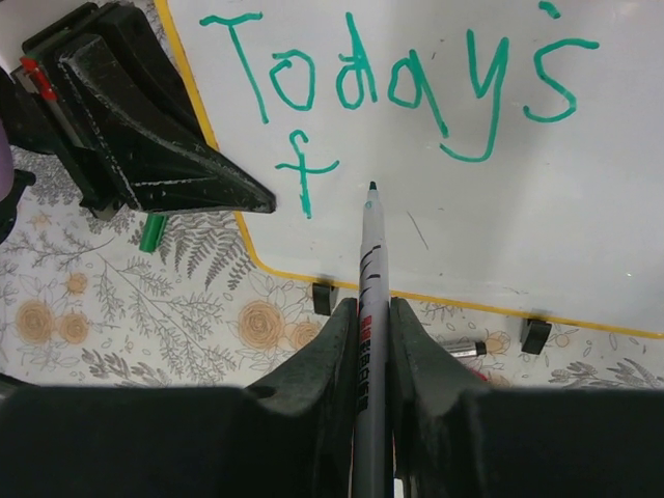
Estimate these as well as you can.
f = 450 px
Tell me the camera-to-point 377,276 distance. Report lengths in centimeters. 14.9
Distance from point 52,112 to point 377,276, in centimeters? 19.0
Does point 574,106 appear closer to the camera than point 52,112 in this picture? Yep.
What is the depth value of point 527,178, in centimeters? 21.2
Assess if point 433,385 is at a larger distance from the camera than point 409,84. Nope.
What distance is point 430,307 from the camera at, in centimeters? 33.3
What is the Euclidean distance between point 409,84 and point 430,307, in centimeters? 18.6
